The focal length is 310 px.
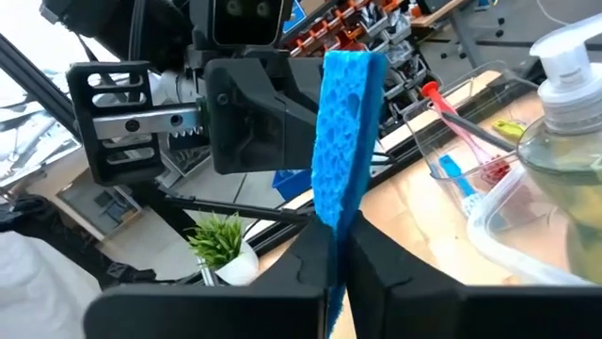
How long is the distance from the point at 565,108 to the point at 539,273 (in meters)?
0.086

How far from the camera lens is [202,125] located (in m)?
0.168

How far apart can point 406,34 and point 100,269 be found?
2043mm

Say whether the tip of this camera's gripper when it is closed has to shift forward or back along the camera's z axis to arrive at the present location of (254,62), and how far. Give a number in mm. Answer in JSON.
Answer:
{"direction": "forward", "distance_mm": 50}

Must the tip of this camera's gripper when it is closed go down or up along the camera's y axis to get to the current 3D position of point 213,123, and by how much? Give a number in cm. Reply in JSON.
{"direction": "up", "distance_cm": 4.3}

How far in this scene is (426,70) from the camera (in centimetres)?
211.8

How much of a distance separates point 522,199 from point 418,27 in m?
2.145

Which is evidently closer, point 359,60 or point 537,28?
point 359,60

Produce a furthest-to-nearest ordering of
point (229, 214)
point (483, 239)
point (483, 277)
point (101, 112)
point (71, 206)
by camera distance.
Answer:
point (71, 206) → point (229, 214) → point (483, 277) → point (483, 239) → point (101, 112)

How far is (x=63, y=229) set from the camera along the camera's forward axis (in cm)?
67.6

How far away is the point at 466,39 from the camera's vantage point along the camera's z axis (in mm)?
2268

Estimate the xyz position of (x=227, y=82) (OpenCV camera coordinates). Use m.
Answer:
(-0.037, -0.044, 0.150)

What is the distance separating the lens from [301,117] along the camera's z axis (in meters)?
0.138

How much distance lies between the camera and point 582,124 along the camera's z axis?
0.139 m

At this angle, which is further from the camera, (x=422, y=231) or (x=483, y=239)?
(x=422, y=231)

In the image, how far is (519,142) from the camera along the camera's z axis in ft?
0.573

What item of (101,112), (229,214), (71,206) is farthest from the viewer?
(71,206)

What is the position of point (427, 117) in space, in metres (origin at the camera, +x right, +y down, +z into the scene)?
(0.280, -0.122, 0.678)

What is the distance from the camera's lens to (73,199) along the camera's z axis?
495.0cm

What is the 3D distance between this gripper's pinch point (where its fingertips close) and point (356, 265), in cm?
3.1

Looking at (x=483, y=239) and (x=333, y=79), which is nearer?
(x=333, y=79)

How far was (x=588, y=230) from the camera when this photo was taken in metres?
0.160

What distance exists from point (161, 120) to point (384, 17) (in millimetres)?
2123

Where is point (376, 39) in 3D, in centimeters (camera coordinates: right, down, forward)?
(49.3, -88.1, 201.2)

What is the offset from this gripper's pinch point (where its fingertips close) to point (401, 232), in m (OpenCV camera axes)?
(0.143, 0.075, 0.365)

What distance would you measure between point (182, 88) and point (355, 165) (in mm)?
172

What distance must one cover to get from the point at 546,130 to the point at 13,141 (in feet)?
19.246
